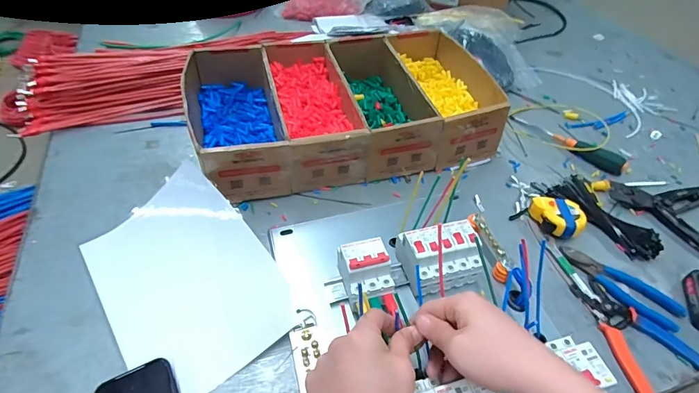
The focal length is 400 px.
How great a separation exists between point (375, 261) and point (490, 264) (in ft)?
0.631

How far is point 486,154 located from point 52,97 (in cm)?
85.1

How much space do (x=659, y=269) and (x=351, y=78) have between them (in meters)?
0.659

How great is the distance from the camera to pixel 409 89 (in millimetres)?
761

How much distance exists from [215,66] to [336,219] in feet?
1.347

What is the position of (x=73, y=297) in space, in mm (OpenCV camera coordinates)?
(-365, 134, 531)

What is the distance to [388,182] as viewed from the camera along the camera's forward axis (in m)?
0.713

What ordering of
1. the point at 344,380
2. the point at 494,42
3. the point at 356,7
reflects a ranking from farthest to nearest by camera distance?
1. the point at 356,7
2. the point at 494,42
3. the point at 344,380

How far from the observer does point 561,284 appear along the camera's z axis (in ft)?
1.901

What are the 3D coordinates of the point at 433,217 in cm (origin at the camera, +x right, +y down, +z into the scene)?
(12.1, 3.1, 58.0)

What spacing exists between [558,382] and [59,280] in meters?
0.607

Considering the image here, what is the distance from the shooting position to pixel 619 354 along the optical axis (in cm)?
50.4

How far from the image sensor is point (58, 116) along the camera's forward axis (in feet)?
2.531

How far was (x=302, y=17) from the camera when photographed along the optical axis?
1192mm

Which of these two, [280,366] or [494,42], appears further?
[494,42]

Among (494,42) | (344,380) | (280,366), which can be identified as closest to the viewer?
(344,380)

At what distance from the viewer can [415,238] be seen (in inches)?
20.26

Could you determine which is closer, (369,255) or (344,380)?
(344,380)

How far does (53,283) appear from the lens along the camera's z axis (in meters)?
0.541

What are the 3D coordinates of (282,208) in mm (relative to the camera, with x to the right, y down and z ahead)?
(-111, 20, 661)

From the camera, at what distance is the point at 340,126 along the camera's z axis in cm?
71.4

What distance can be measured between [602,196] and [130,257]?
0.777 meters

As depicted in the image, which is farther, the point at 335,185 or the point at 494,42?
the point at 494,42
